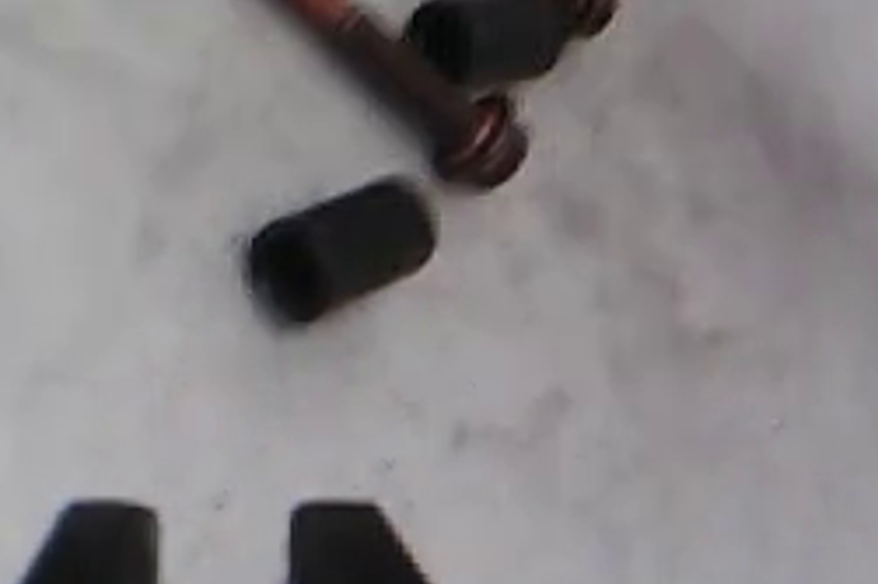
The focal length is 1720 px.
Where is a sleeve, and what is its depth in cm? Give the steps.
Position in the image: (344, 250)
Endpoints: (318, 205), (364, 296)
Span in pixels = √((364 - 318)² + (296 - 205)²) = 102 px
True span ≈ 1.7 cm
Depth = focal length · true span / span in pixels = 1720 · 1.7 / 102 = 28.7 cm
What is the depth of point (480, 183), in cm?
33.0
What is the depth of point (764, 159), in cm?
43.5
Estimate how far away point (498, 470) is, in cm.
31.5
